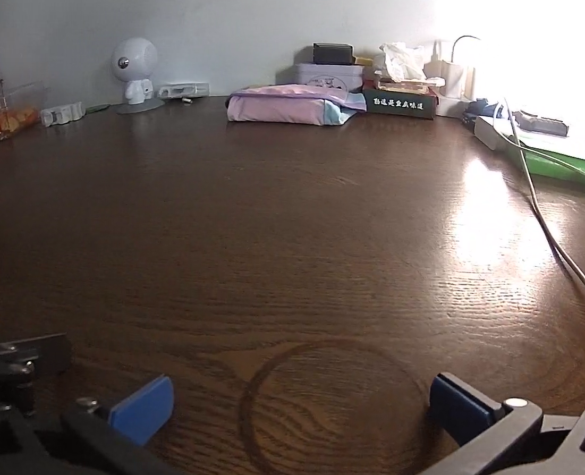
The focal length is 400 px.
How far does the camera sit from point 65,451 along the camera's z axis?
0.069 metres

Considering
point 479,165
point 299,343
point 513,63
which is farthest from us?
point 513,63

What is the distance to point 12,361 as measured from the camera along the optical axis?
0.394ft

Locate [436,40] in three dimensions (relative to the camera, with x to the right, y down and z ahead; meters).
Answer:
(0.233, -0.336, 0.570)

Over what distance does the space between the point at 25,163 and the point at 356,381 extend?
1.716 feet

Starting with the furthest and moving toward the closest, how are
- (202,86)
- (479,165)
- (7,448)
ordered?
1. (202,86)
2. (479,165)
3. (7,448)

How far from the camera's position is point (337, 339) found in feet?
0.593

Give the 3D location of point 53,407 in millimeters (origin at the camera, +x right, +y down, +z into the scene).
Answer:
(-110, 73, 143)

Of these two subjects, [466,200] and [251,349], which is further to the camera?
[466,200]

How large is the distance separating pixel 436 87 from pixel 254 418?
571 mm

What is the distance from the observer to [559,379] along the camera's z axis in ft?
0.489

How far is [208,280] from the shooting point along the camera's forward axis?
221 millimetres

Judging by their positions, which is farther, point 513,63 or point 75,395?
point 513,63

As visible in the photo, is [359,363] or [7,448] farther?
[359,363]

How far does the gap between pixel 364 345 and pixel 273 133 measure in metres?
0.340

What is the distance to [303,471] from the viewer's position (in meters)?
0.124

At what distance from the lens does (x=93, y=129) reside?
0.559 meters

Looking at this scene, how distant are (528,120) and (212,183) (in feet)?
1.271

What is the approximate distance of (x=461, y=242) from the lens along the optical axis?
253 millimetres

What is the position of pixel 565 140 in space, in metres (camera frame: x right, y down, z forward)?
(0.347, -0.137, 0.411)

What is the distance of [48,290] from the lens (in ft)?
0.708

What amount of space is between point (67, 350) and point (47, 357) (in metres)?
0.013

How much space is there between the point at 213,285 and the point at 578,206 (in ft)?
1.110
